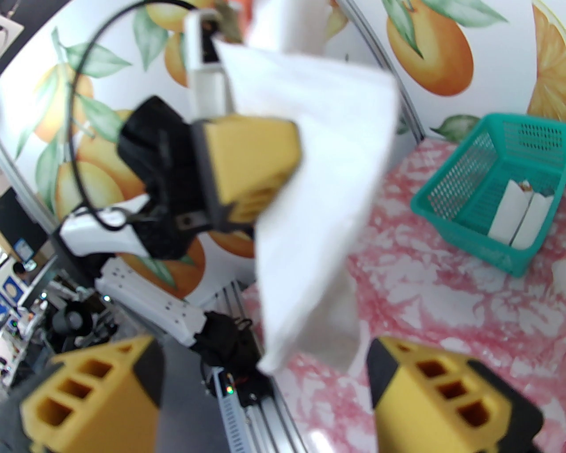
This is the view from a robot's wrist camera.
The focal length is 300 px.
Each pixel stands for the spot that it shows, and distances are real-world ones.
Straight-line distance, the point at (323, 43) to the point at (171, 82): 63.4 centimetres.
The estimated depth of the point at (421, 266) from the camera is 47.1 centimetres.
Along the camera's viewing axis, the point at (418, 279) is 45.5 centimetres out.
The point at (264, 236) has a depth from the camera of 13.4 centimetres.
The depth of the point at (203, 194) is 17.1 centimetres.
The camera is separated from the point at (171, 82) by 63.0 centimetres.
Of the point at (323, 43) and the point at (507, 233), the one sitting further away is the point at (507, 233).
